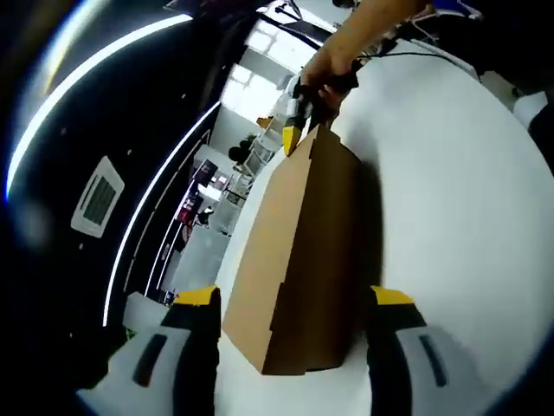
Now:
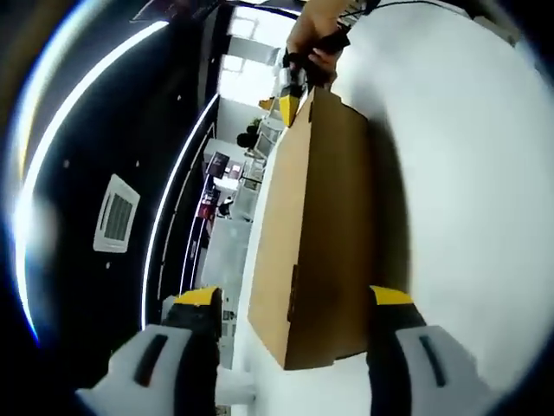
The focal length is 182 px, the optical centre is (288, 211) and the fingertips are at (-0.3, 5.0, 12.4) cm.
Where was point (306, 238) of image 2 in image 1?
[293, 262]
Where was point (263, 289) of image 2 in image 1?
[243, 299]
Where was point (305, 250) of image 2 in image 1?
[291, 270]
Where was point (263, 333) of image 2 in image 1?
[238, 342]
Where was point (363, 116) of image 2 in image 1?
[357, 157]
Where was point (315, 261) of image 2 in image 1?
[298, 281]
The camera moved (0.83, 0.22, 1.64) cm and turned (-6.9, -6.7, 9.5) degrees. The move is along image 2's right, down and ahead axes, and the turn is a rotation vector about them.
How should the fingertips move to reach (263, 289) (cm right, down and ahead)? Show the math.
In image 1: (243, 299)
Lens distortion: too large to triangulate
Estimated depth ≈ 19.2 cm
Right of the camera ≈ -2.9 cm
Down from the camera ≈ 8.8 cm
From the fingertips = (right, down, depth) − fingertips = (-2.9, 8.8, 19.2) − (-0.3, 5.0, 12.4) = (-2.6, 3.8, 6.8) cm
Between the fingers? no
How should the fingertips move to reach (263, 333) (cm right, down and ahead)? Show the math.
In image 1: (238, 342)
Lens distortion: too large to triangulate
Estimated depth ≈ 15.3 cm
Right of the camera ≈ -2.6 cm
Down from the camera ≈ 12.4 cm
From the fingertips = (right, down, depth) − fingertips = (-2.6, 12.4, 15.3) − (-0.3, 5.0, 12.4) = (-2.3, 7.4, 2.9) cm
Between the fingers? no
